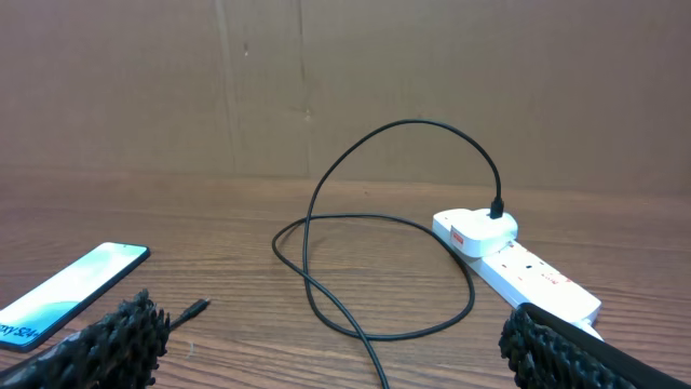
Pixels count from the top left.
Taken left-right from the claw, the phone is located 30.7 centimetres left.
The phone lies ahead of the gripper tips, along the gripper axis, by 19.1 centimetres.
